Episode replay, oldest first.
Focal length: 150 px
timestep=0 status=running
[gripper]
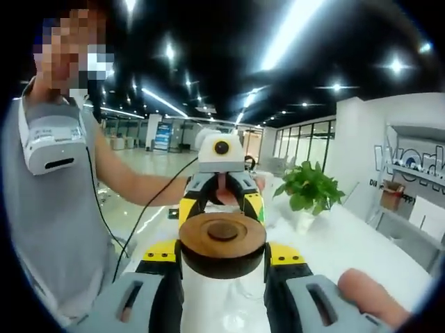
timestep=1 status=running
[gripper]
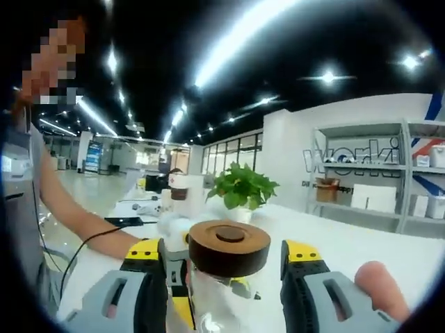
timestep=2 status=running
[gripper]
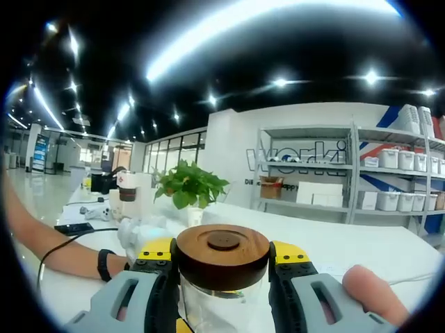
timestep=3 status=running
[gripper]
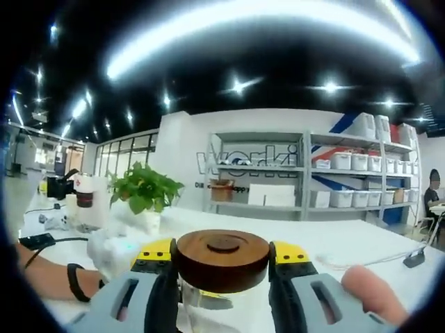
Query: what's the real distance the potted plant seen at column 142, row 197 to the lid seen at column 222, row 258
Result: 600 mm
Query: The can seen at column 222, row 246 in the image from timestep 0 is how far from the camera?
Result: 95 mm
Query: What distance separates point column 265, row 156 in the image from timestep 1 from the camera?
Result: 3408 mm
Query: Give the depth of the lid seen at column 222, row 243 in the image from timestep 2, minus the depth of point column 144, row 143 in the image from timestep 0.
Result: -5432 mm
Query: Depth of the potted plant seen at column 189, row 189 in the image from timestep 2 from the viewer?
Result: 665 mm
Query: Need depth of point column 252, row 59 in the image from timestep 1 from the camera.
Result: 1893 mm
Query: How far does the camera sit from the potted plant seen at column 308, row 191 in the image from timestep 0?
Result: 610 mm
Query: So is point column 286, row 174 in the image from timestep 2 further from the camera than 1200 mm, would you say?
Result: yes
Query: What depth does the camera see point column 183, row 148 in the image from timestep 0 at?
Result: 5655 mm
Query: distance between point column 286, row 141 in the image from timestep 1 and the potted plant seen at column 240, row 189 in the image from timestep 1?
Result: 2643 mm
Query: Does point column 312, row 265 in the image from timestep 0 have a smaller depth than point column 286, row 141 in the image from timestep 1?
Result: yes
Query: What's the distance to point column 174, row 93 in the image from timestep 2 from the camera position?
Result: 2897 mm
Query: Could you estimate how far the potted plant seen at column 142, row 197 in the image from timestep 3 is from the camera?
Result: 554 mm
